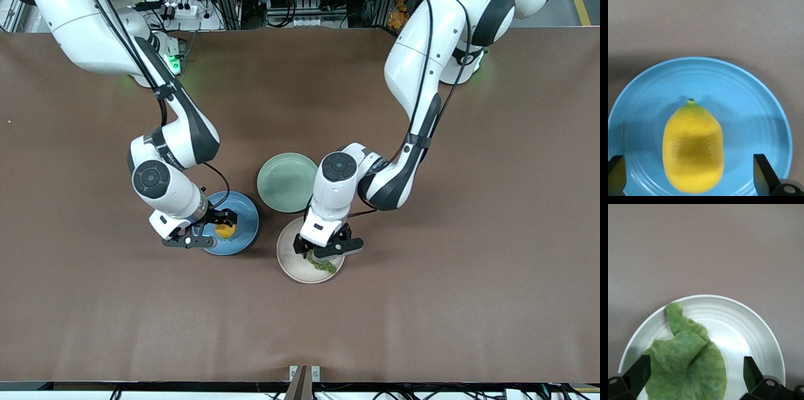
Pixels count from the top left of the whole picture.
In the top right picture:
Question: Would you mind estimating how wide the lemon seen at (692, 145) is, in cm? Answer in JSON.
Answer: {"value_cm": 5.4}

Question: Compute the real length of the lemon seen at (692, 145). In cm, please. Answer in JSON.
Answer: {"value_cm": 8.7}

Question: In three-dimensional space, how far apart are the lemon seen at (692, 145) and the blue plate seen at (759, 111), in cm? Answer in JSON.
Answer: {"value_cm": 8.1}

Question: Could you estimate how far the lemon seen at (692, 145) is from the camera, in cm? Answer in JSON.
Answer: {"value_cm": 18.5}

